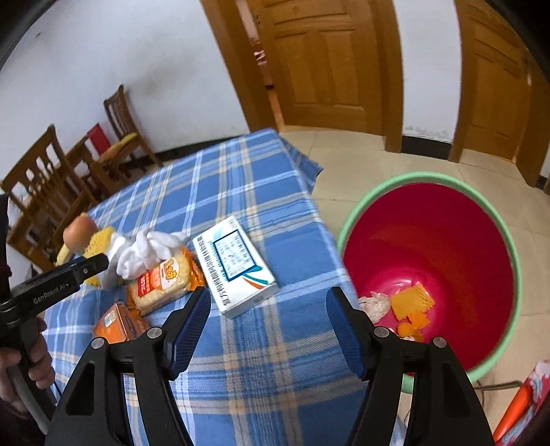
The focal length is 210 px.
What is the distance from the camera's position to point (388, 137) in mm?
1026

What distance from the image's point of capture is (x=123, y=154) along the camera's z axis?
1316mm

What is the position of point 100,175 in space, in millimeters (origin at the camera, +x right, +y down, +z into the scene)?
(-1110, -392, 1023)

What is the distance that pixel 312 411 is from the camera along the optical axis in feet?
0.341

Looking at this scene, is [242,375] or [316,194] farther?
[316,194]

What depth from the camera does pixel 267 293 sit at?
0.531 ft

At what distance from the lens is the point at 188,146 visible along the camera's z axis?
1592 millimetres

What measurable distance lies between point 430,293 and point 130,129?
81.98 inches

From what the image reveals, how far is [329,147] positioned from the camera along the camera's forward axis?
1246 mm

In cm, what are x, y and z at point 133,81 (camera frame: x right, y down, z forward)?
(-108.9, -122.3, 108.6)

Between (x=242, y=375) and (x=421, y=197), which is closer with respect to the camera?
(x=242, y=375)

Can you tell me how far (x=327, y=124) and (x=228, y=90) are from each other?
2.415 feet

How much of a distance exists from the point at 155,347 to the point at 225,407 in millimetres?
102

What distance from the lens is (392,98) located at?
2.680 ft

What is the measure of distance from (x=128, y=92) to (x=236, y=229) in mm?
1920

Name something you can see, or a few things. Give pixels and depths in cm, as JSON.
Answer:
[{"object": "orange carton", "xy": [118, 323], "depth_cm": 12.6}, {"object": "red bin", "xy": [443, 247], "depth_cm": 26.2}]

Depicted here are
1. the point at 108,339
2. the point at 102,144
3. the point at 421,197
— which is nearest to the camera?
the point at 108,339

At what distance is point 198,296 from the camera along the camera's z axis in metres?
0.099
